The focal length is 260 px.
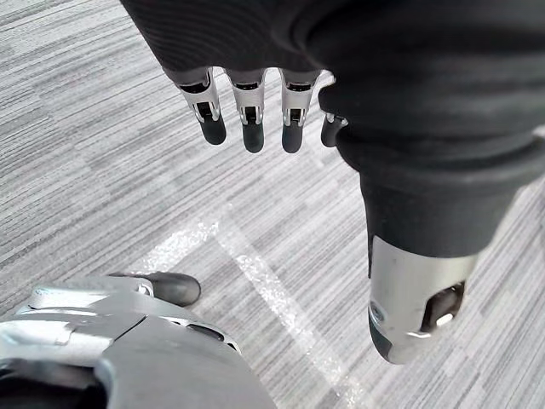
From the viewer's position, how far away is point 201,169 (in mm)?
594

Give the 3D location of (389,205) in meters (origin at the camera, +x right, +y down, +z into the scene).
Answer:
(0.027, -0.002, 0.062)

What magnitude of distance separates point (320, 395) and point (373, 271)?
63.7 cm

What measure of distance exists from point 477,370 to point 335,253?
524mm

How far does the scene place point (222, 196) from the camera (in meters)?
0.596

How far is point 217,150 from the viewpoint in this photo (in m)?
0.612

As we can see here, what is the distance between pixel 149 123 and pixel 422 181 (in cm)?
65.0

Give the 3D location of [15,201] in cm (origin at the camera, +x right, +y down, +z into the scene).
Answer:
(-50.5, -2.1, 49.0)

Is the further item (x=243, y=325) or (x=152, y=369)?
(x=243, y=325)

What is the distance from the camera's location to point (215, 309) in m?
0.549

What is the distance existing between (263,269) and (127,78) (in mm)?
534

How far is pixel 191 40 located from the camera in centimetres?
7.6

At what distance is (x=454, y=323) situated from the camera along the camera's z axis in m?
0.707

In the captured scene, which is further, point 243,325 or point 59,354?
point 243,325

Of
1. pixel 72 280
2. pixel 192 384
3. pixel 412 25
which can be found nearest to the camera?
pixel 412 25

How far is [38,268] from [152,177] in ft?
0.864

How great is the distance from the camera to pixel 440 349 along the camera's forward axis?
2.236ft

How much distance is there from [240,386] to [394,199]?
7.6cm

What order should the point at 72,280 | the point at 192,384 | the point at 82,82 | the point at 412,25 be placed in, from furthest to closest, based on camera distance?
the point at 82,82 → the point at 72,280 → the point at 192,384 → the point at 412,25

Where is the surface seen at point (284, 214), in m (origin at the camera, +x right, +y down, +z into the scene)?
(0.013, 0.004, 0.630)

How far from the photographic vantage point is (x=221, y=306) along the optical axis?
0.554 metres

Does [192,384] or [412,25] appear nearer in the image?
[412,25]

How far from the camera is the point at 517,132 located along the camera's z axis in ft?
0.160
